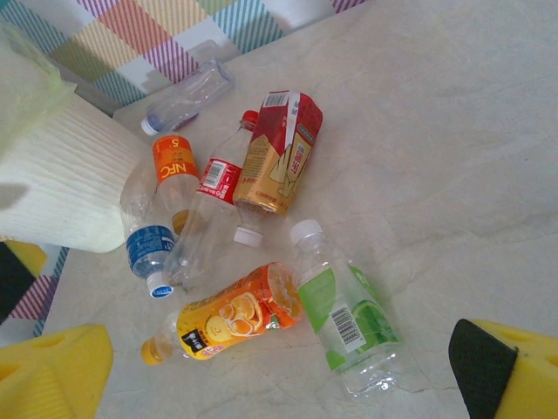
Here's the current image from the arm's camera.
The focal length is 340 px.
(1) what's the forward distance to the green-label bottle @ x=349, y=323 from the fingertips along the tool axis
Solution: 13.3 centimetres along the approach axis.
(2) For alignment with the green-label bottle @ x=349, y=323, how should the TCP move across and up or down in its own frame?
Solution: Shift 5.6 centimetres to the right and 12.4 centimetres down.
